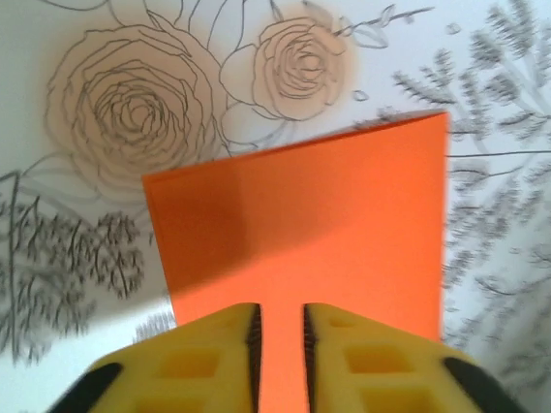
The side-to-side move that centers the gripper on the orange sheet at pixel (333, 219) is 16 millimetres right.
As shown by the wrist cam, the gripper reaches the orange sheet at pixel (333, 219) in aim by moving up.
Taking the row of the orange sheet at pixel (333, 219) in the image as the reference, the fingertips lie below it.
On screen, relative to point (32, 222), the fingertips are lower.
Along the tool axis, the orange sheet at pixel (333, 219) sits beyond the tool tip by 29 millimetres.
